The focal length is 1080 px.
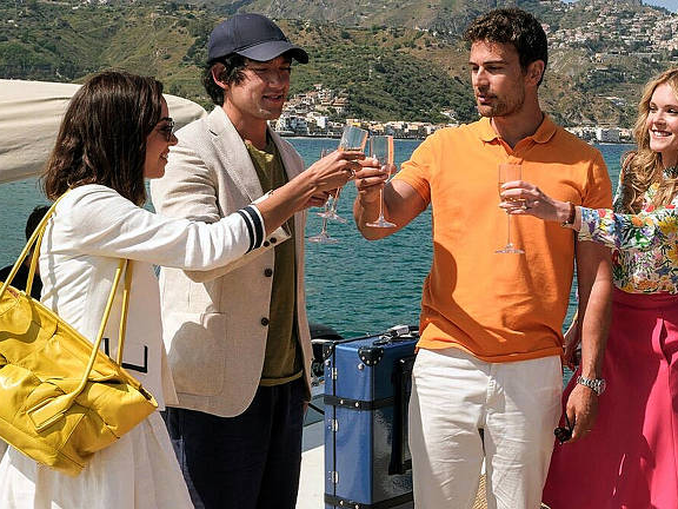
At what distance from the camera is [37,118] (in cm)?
423

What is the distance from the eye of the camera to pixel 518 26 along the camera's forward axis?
3.12m

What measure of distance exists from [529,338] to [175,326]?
3.31 feet

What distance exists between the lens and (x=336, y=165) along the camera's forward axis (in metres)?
2.71

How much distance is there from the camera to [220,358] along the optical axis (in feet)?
9.95

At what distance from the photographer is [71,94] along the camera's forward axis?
4.54 m

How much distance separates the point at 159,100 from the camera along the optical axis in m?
2.55

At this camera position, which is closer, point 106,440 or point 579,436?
point 106,440

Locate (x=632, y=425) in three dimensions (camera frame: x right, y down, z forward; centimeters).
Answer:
(90, 52, 328)

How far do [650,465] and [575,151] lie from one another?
99 cm

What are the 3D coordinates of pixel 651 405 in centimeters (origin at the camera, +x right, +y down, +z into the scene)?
(95, 46, 327)

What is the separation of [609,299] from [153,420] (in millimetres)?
1405

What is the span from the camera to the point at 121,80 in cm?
252

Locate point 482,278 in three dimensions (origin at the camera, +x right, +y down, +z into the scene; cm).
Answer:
(41, 7, 308)

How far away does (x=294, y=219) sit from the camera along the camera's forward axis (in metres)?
3.27

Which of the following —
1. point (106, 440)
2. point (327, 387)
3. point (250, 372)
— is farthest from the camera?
point (327, 387)

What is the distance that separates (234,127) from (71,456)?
121 cm

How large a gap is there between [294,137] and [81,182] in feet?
255

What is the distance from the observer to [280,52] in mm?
3025

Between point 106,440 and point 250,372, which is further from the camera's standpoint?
point 250,372

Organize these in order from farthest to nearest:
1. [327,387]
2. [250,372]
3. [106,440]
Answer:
[327,387] → [250,372] → [106,440]

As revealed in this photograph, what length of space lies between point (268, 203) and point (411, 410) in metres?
0.93
